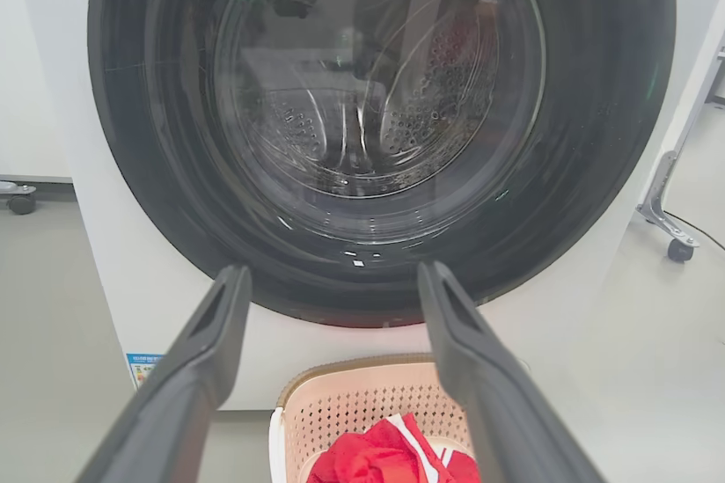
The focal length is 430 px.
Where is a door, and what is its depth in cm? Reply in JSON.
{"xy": [159, 111], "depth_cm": 35.0}
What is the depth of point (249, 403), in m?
0.544
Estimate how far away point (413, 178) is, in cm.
44.1
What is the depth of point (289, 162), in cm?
42.8
